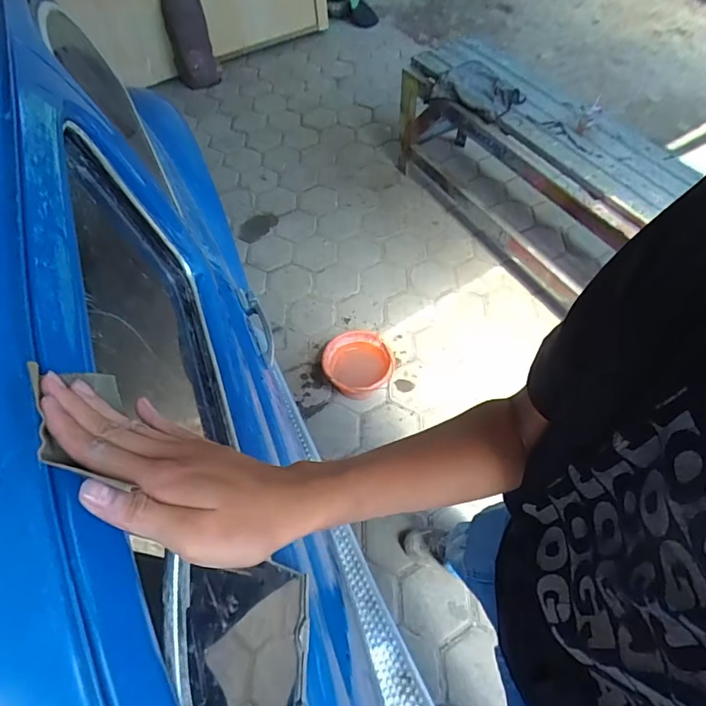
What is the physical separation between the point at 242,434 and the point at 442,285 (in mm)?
1406

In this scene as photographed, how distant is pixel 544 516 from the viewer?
0.434 metres

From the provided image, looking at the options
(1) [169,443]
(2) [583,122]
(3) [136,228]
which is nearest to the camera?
(1) [169,443]

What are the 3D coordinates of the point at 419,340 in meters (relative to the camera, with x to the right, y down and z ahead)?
(0.250, -0.049, 1.797)

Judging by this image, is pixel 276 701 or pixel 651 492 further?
pixel 276 701

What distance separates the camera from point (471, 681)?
1.211 metres

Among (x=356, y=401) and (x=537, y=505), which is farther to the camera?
(x=356, y=401)

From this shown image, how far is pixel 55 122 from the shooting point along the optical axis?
0.507m

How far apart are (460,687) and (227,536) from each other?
125.2cm

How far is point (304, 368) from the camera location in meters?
1.802

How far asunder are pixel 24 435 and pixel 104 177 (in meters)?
0.468

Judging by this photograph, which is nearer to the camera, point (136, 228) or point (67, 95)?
point (67, 95)

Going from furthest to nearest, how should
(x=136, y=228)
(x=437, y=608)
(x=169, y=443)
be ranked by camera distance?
1. (x=437, y=608)
2. (x=136, y=228)
3. (x=169, y=443)

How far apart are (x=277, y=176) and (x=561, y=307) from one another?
143.4 cm

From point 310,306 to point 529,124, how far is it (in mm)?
990

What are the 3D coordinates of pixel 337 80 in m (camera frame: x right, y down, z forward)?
(-0.083, -1.490, 2.597)

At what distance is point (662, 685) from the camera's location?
0.920 feet

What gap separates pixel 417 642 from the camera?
4.142 feet

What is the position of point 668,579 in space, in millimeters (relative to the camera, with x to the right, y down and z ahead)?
(182, 131, 275)

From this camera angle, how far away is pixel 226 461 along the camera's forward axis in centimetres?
30.2

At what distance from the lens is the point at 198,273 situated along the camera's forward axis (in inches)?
31.30

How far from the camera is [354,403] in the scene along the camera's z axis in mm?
1654

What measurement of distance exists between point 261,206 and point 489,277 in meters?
1.081
